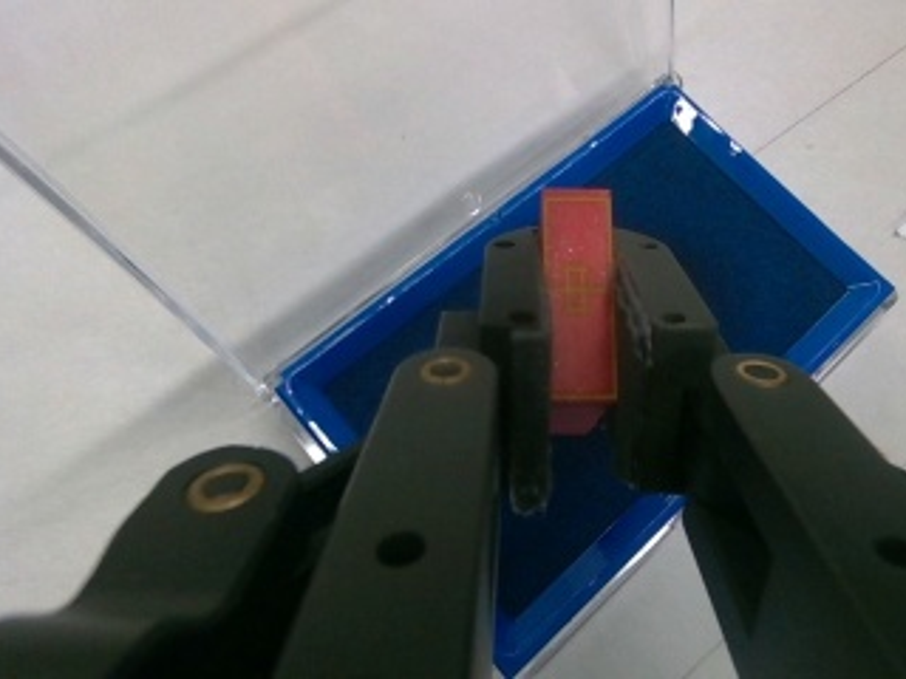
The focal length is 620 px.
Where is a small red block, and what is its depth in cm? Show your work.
Position in the image: (578, 321)
Edge pixels: (578, 190), (578, 434)
Apparent span = 434 - 190 = 244 px
Physical span ≈ 4.3 cm
Depth = focal length * physical span / apparent span = 620 * 4.3 / 244 = 10.9 cm
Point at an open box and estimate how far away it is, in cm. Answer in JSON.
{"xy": [760, 261], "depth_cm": 15.8}
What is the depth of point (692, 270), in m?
0.16
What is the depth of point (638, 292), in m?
0.09
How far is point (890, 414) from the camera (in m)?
0.16
